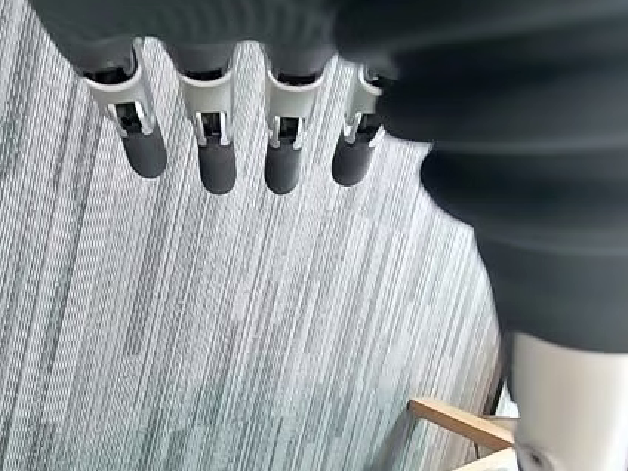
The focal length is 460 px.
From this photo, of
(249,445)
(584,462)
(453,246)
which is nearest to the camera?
(584,462)

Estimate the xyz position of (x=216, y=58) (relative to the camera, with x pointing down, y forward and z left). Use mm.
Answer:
(-44, 122, 25)

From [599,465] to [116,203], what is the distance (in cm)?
64.5

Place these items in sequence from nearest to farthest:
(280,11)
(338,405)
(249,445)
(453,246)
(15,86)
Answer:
(280,11)
(15,86)
(249,445)
(338,405)
(453,246)

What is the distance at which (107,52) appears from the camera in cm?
10.3

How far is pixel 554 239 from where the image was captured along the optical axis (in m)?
0.068

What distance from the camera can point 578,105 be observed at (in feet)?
0.186

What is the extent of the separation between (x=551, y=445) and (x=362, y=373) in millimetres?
1033

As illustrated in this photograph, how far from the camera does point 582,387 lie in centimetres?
8.5

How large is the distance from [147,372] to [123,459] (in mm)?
154

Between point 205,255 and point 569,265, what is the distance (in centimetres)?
71.2

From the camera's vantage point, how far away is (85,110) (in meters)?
0.594

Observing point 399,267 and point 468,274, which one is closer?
point 399,267

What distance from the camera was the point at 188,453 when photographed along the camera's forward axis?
798mm

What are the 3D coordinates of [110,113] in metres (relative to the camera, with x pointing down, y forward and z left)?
(-0.035, 0.135, 0.059)

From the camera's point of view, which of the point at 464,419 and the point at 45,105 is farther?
the point at 464,419

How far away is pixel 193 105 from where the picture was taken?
145mm

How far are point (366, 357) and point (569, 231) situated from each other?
106.5 cm

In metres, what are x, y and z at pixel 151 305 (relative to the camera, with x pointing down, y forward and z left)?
(0.110, 0.700, 0.253)

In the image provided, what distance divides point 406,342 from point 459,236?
310 millimetres

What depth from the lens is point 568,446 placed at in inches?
3.66

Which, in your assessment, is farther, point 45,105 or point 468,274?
point 468,274

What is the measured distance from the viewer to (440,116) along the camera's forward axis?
0.220 feet
